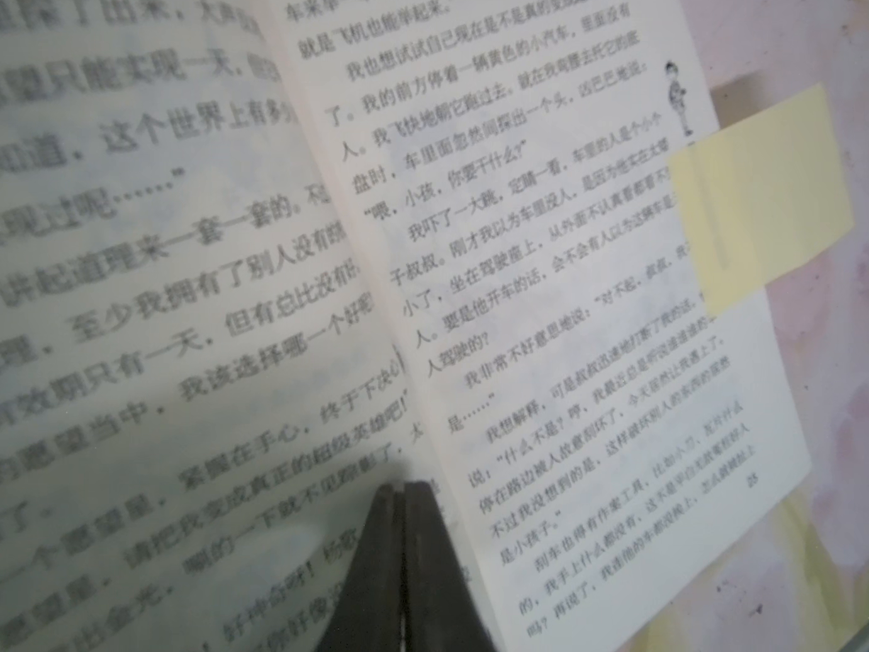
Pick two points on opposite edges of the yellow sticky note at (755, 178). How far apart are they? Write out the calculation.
True size: about 5.2 cm
Endpoints: (730, 124), (796, 268)
Size in the image = sqrt((796 - 730)^2 + (268 - 124)^2) = 158 px
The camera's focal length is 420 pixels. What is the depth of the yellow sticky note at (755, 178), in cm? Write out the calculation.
Depth = focal length * true size / size in the image = 420 * 5.2 / 158 = 13.8 cm
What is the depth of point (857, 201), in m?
0.18
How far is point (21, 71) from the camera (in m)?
0.07
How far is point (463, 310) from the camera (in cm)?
10.9
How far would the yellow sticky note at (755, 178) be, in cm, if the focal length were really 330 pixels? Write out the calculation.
Depth = focal length * true size / size in the image = 330 * 5.2 / 158 = 10.9 cm
